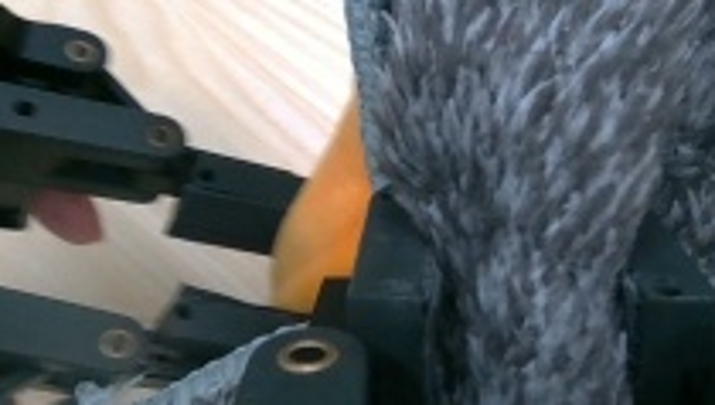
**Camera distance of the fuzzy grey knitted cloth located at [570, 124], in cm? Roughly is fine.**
approximately 8 cm

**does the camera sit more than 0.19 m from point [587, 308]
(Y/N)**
N

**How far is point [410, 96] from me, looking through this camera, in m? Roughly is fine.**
approximately 0.09 m

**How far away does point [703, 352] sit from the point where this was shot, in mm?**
approximately 73 mm

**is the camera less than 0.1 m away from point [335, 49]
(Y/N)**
N

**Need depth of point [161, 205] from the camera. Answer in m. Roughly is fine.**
approximately 0.26 m

